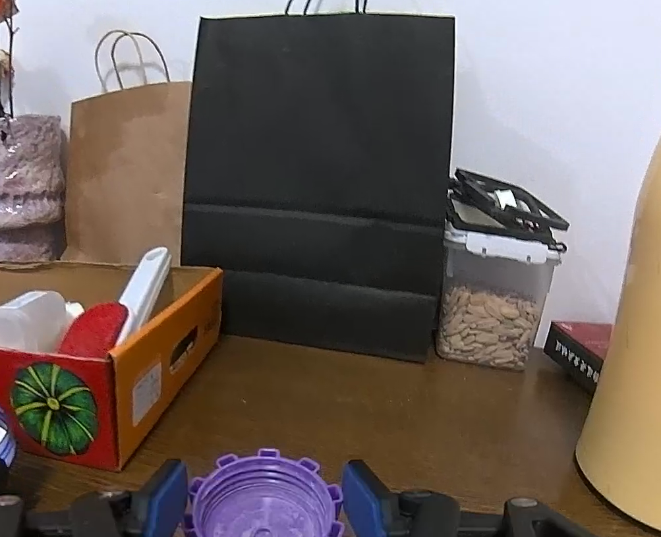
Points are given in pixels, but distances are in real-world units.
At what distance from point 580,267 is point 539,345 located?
0.105 metres

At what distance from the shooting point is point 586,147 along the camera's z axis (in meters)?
0.497

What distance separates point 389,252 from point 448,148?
10.8 centimetres

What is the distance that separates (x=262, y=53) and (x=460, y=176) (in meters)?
0.220

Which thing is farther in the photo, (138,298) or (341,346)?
(341,346)

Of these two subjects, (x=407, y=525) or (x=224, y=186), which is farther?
(x=224, y=186)

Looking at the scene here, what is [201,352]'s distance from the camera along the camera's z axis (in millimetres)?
388

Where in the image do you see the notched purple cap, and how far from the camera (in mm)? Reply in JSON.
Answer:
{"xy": [265, 518], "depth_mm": 136}

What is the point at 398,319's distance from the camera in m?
0.447

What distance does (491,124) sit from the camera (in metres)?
0.514

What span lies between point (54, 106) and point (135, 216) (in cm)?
26.3

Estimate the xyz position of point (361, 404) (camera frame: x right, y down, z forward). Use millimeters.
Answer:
(24, 100, 354)

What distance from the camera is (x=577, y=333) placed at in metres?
0.458

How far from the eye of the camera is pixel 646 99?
0.468 m

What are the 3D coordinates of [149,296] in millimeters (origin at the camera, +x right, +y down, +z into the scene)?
(-142, 19, 368)

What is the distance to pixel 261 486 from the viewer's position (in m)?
0.144

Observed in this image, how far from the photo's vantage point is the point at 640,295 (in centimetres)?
25.0
